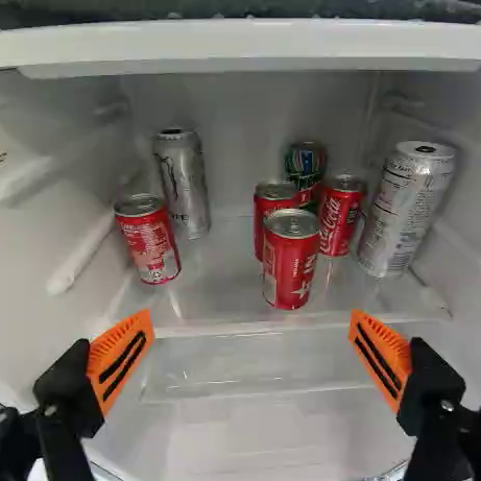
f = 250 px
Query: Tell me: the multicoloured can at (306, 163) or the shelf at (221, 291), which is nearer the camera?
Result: The shelf
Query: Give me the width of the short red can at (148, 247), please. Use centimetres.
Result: 5.0 cm
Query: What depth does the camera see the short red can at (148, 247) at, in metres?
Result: 0.284 m
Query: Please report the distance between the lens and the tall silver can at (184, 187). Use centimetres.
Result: 34.3 cm
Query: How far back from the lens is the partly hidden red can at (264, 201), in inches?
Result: 11.6 in
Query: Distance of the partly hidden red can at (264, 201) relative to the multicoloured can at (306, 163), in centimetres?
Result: 13.2 cm
